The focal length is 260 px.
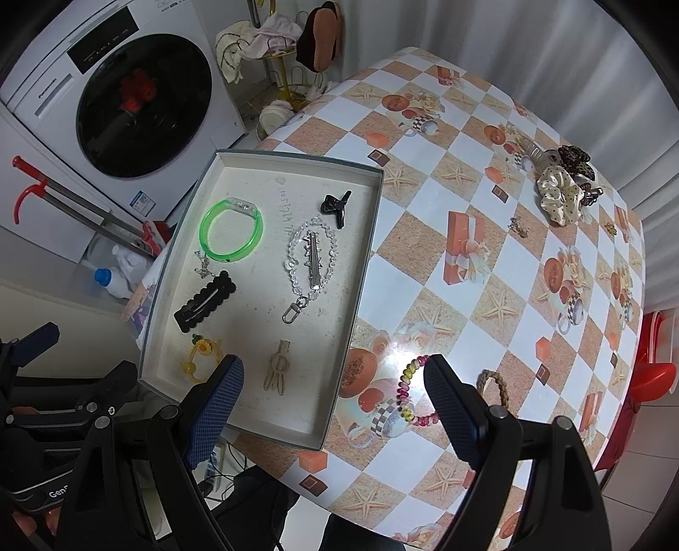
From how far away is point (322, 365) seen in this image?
24.8cm

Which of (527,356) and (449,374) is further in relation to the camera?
(527,356)

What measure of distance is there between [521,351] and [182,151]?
109.3 centimetres

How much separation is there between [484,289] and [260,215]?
10.45 inches

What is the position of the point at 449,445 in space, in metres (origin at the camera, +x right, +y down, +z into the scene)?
(0.126, 0.169, 0.226)

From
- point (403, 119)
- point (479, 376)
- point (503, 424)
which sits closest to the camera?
point (503, 424)

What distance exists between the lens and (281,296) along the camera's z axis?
262 mm

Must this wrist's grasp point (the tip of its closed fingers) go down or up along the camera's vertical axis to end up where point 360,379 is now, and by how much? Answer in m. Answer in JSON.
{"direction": "down", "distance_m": 0.052}

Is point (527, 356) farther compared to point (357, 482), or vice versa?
point (527, 356)

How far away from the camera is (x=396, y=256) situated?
0.275 metres

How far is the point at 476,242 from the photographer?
0.276 meters

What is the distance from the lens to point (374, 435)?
0.766ft

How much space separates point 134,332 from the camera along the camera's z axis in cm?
26.5

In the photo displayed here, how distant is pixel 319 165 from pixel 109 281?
82.7 cm

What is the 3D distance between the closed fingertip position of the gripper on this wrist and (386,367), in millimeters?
137

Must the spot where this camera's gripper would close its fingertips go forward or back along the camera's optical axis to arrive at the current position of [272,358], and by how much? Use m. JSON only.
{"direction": "forward", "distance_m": 0.120}

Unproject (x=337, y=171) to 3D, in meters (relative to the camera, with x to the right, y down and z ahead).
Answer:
(0.006, -0.135, 0.279)

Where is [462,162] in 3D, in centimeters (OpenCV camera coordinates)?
(18.2, -17.8, 30.3)

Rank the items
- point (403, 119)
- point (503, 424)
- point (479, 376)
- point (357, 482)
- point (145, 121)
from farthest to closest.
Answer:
1. point (145, 121)
2. point (403, 119)
3. point (479, 376)
4. point (357, 482)
5. point (503, 424)

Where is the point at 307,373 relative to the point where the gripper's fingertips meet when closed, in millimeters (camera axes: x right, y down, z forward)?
(-25, 46, 118)

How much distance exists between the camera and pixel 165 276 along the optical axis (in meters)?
0.245

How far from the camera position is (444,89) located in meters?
0.344

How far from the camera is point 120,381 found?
0.346 feet

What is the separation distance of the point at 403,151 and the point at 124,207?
0.906 metres

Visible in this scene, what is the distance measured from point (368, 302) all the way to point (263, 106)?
4.173 ft

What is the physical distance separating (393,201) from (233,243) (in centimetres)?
19.1

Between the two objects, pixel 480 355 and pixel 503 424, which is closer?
pixel 503 424
